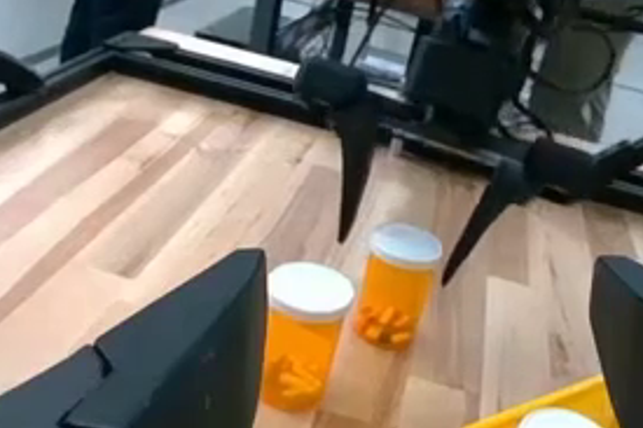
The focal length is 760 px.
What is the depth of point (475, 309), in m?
0.525
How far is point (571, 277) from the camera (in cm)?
59.8
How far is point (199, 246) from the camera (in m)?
0.521
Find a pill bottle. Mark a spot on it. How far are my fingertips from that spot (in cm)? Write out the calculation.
Where the fingertips would meet: pixel (442, 295), depth ≈ 11.0 cm
Pill bottle: pixel (307, 286), depth ≈ 38.4 cm
Forward = object depth - fingertip depth = 38.4 - 11.0 = 27.4 cm
Right of the fingertips ≈ -4.3 cm
Down from the fingertips ≈ 4.3 cm
Straight-line distance = √(forward² + right² + down²) = √(27.4² + (-4.3)² + 4.3²) = 28.1 cm
